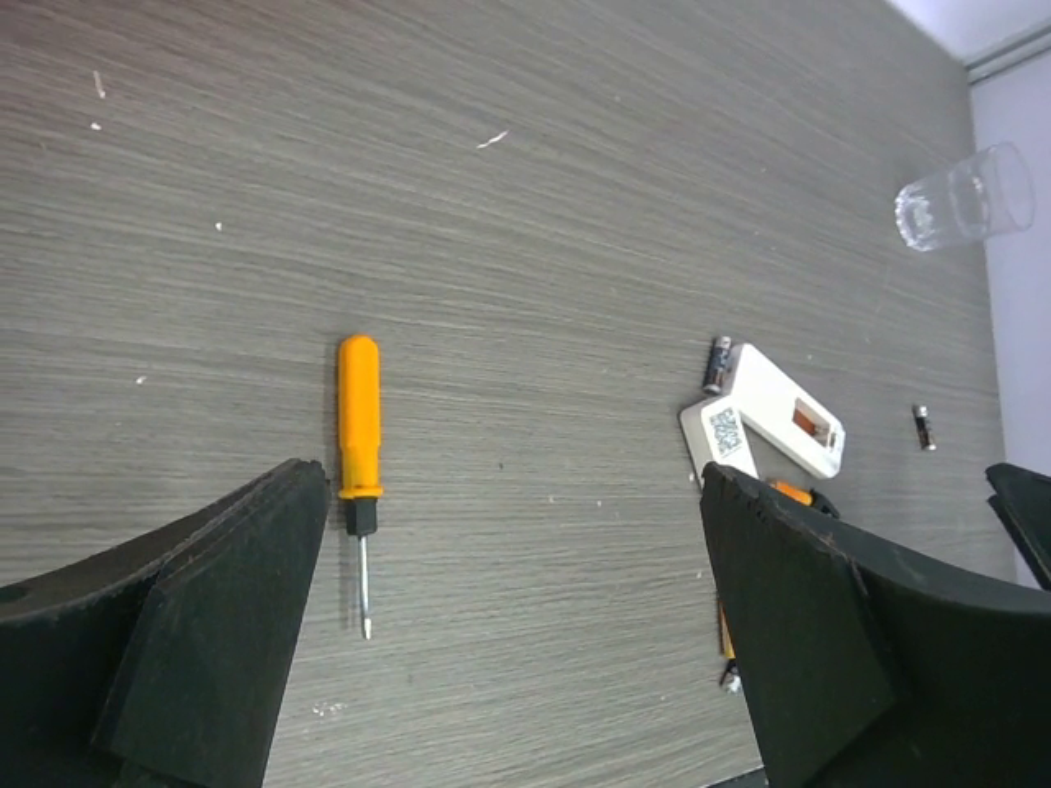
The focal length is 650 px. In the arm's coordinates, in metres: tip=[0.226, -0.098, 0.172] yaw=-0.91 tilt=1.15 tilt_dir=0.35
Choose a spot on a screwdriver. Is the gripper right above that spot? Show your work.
Screwdriver: pixel (358, 352)
Going straight down, the gripper lands at: (309, 494)
Gap right in the image ≈ 0.014 m
Gap up in the image ≈ 0.062 m
Image right, in the arm's axes = (cos(yaw), sin(yaw)) = (cos(-0.91), sin(-0.91)) = (0.614, -0.790)
Image up, in the arm's axes = (-sin(yaw), cos(yaw)) = (0.790, 0.614)
Move = gap right × image right + gap up × image up = 0.014 × (0.614, -0.790) + 0.062 × (0.790, 0.614) = (0.058, 0.027) m
Goal = tip + move = (0.226, -0.098) + (0.058, 0.027) = (0.284, -0.071) m
Length of the move = √(0.058² + 0.027²) = 0.064 m
Lined up (within 0.02 m)? 0.064 ≥ 0.02, so no
